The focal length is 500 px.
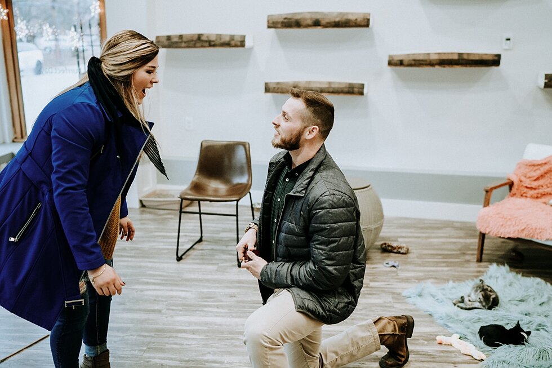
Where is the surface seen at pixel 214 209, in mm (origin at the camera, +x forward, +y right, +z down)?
(4758, -585, 246)

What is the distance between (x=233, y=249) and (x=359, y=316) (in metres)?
1.29

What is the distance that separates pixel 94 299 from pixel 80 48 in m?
3.68

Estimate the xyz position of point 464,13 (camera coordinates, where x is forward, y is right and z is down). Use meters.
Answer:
(4.30, 1.62, -1.46)

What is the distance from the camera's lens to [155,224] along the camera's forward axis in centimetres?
430

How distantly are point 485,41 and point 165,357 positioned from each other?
3.63 metres

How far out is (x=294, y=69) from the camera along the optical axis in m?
4.70

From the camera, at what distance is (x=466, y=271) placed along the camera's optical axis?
3.40m

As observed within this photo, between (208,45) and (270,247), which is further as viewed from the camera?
(208,45)

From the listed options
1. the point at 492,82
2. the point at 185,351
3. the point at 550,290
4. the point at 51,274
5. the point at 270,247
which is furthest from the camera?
the point at 492,82

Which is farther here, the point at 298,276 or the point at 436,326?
the point at 436,326

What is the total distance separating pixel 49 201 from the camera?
1561 millimetres

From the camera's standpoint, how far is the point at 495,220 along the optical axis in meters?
3.41

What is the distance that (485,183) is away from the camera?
4406mm

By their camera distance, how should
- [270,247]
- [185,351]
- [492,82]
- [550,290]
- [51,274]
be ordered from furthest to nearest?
[492,82] > [550,290] > [185,351] > [270,247] > [51,274]

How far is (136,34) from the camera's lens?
165cm

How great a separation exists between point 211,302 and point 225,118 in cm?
241

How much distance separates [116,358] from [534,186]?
10.1 ft

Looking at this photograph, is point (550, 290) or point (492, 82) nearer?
point (550, 290)

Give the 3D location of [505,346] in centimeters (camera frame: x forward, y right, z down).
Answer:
(243, 111, 79)

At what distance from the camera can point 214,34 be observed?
4625mm

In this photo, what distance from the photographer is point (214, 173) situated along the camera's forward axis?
3.88 m

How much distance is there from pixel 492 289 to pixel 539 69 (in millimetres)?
2284
